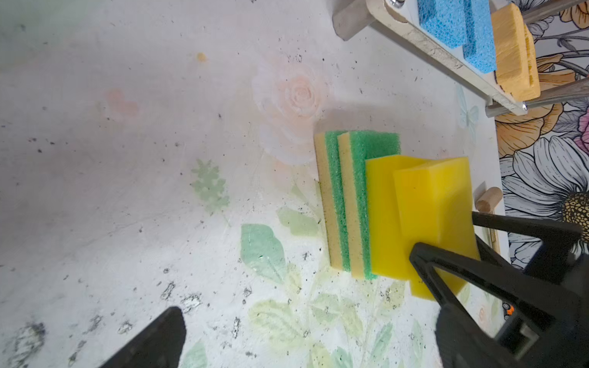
**Question:** Tell me the distance from the viewpoint to the held yellow sponge at 431,199.
**Answer:** 6.4 in.

**Question:** What is the distance between the camera and the spot at pixel 571,247?
**Answer:** 6.4 in.

**Question:** Who is nearer to the camera, the spot at pixel 184,201 or the spot at pixel 523,158?
**Answer:** The spot at pixel 184,201.

**Question:** Measure the spot at pixel 582,76 to the held yellow sponge at 431,199, straight line.
**Answer:** 25.5 in.

**Question:** Now determine: the spot at pixel 582,76 or the spot at pixel 335,8, which is farther from the camera?
**Answer:** The spot at pixel 582,76.

**Question:** How much distance separates the camera from the spot at pixel 439,325?
**Answer:** 3.8 in.

